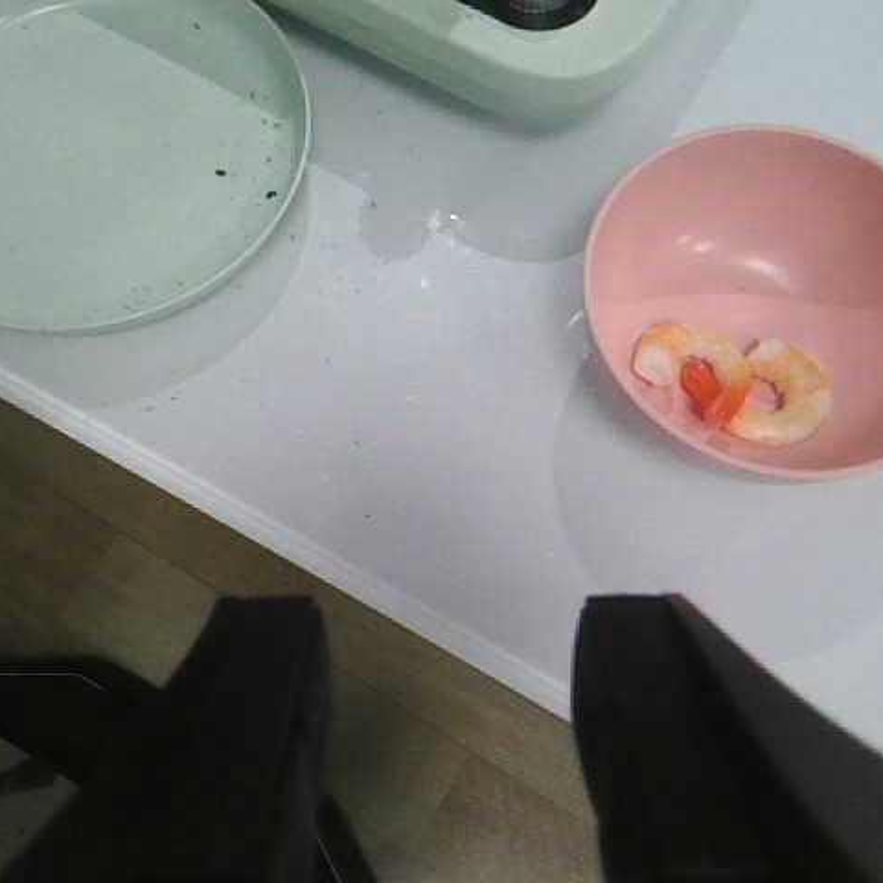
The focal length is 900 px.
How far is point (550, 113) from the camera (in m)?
0.361
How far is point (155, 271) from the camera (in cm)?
36.5
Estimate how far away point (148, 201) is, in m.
0.376
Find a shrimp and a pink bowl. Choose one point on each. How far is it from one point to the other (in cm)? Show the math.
Shrimp: at (676, 348), depth ≈ 34.3 cm
Pink bowl: at (753, 230), depth ≈ 35.7 cm
Gap in the image plane ≈ 5.8 cm
Depth gap = 35.7 - 34.3 = 1.4 cm
Total distance = sqrt(gap in the image plane^2 + depth gap^2) = sqrt(5.8^2 + 1.4^2) = 6.0 cm
